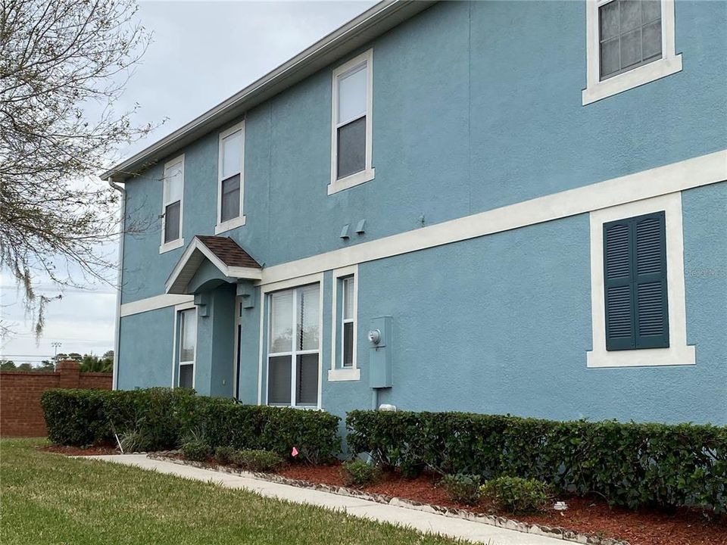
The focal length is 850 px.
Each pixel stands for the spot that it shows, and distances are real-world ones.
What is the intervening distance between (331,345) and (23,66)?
5956 mm

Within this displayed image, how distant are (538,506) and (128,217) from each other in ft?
25.9

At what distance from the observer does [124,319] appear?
21156 mm

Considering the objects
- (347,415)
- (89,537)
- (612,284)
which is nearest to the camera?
(89,537)

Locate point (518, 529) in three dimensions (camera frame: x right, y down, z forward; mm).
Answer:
(1437, 2386, 7887)

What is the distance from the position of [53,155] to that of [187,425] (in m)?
5.72

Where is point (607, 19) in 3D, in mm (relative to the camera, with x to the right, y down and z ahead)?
(2726, -2828, 9484)

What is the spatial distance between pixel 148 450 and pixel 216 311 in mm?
2955

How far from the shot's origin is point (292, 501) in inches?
370

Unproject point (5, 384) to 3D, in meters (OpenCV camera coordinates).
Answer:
(-9.34, 2.92, 22.19)

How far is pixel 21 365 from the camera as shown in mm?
27078

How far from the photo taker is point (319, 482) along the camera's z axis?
1103cm

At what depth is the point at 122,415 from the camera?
1599 centimetres

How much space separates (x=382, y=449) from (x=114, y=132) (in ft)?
17.4

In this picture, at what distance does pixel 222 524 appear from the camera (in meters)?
7.80

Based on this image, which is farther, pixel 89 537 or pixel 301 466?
pixel 301 466

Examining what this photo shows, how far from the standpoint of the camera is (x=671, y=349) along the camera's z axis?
830cm

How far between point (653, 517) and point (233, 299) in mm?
10682

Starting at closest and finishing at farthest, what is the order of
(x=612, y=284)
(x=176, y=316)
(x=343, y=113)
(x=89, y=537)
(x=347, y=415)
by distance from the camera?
(x=89, y=537) → (x=612, y=284) → (x=347, y=415) → (x=343, y=113) → (x=176, y=316)

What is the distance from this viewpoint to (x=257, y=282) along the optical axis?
15484 mm

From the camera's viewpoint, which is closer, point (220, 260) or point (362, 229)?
point (362, 229)

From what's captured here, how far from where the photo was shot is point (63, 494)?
9414mm

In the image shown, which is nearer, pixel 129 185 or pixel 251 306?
pixel 251 306
